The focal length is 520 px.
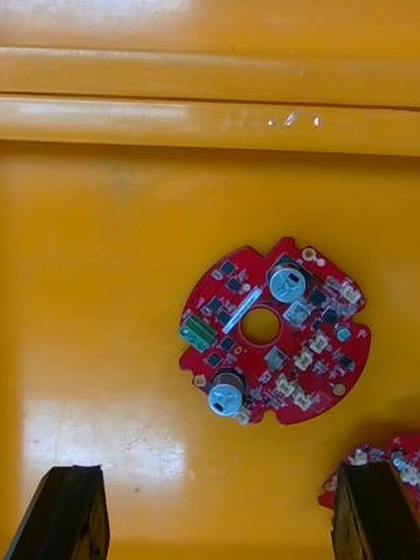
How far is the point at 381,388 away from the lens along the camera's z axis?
0.275 m

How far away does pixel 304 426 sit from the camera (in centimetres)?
28.2

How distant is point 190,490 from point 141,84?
0.223m

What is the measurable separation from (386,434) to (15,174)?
9.17 inches

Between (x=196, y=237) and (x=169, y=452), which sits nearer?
(x=196, y=237)

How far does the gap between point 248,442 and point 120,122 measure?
7.38 inches

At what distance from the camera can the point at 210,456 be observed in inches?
11.39

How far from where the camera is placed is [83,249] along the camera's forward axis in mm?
252

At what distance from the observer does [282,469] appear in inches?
11.47

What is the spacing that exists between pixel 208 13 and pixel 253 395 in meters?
0.181

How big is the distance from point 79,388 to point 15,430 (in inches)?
1.76

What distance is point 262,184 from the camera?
0.240 meters

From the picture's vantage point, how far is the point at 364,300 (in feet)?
0.805

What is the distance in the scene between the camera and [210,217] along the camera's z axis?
246 millimetres

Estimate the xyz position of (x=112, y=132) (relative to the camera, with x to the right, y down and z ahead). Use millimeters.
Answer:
(-33, -51, 174)

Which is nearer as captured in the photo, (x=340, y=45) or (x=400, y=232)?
(x=340, y=45)

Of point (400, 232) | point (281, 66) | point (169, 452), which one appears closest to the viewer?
point (281, 66)

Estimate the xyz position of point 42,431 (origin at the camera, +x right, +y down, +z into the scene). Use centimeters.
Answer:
(-8.9, 8.1, 28.6)

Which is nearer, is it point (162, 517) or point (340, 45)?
point (340, 45)

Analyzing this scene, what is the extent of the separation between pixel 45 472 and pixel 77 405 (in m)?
0.045

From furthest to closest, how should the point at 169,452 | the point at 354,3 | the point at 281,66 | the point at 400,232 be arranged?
the point at 169,452
the point at 400,232
the point at 354,3
the point at 281,66

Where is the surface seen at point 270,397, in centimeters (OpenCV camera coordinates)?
(3.0, 5.8, 26.2)

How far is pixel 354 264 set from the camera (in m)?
0.253
